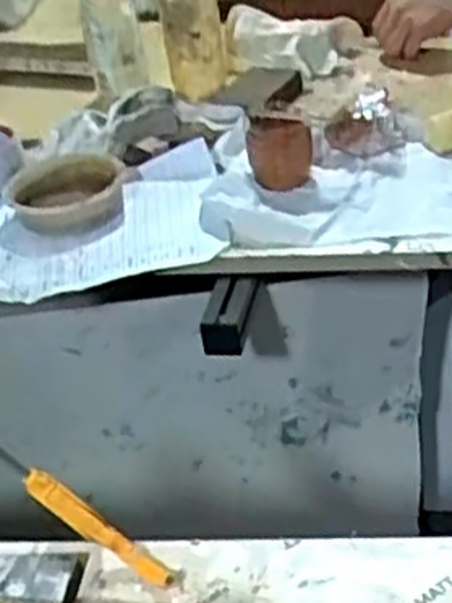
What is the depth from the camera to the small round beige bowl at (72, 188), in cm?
99.7
